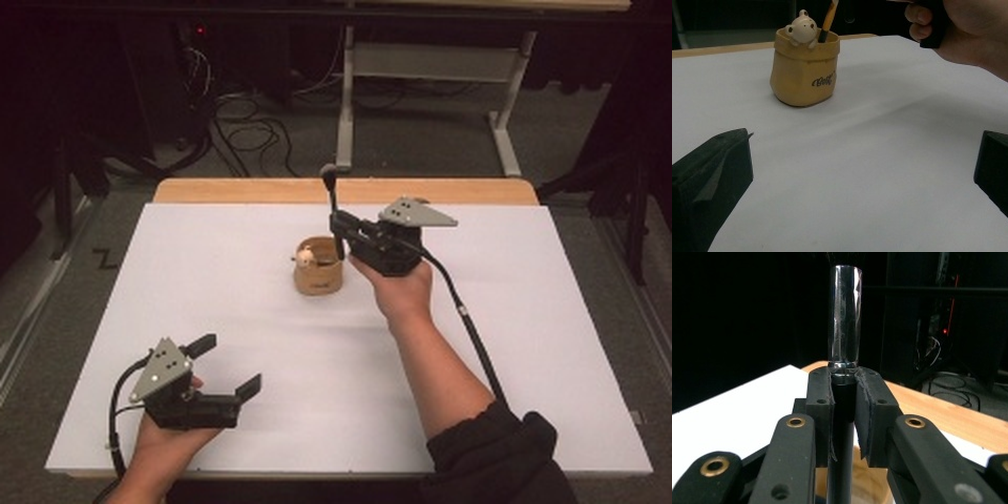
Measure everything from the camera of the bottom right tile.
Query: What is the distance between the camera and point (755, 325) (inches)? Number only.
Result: 31.0
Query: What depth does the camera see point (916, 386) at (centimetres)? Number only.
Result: 169.5
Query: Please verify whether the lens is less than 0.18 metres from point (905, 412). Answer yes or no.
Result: No
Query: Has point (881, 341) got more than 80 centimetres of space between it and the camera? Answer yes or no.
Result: Yes
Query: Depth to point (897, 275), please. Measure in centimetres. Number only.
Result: 137.8
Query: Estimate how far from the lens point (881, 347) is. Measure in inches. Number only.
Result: 56.7
